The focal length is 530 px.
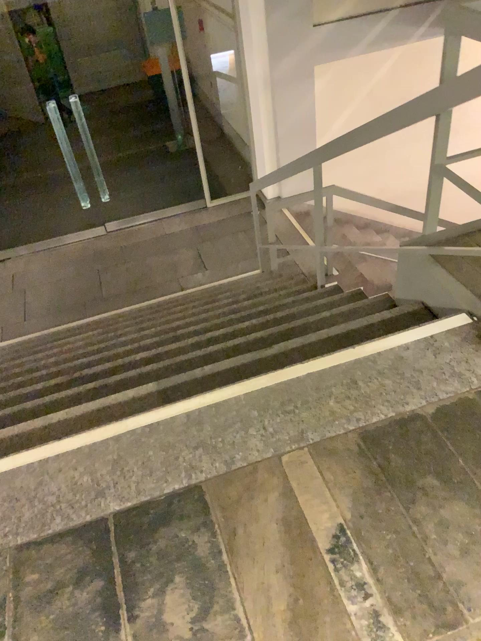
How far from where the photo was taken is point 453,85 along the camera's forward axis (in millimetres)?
1619

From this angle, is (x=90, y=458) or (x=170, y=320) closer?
(x=90, y=458)

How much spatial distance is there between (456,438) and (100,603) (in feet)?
3.49

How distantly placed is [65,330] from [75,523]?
108 inches

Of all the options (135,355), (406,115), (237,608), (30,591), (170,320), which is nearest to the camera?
(237,608)

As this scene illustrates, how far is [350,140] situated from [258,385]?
3.89 feet

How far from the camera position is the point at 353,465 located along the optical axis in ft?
5.01

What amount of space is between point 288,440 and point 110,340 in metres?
1.89

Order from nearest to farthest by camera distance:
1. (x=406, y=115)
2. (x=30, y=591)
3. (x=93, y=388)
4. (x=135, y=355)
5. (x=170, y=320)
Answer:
(x=30, y=591)
(x=406, y=115)
(x=93, y=388)
(x=135, y=355)
(x=170, y=320)

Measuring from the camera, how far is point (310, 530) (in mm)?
1390

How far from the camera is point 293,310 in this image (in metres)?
2.80

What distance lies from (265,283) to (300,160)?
4.50 feet

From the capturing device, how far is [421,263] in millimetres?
2234

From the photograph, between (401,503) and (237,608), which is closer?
(237,608)

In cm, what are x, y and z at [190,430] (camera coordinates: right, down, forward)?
(-16, 38, 171)

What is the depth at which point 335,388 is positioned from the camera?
69.3 inches

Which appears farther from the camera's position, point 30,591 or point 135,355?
point 135,355

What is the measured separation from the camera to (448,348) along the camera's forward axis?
184 centimetres

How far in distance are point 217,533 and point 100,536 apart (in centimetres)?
33

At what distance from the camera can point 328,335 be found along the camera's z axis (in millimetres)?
2193

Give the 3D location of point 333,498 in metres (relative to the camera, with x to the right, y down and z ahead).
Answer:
(0.26, 0.50, 1.46)

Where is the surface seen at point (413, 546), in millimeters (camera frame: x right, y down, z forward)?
(436, 582, 1333)

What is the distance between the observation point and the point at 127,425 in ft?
5.71
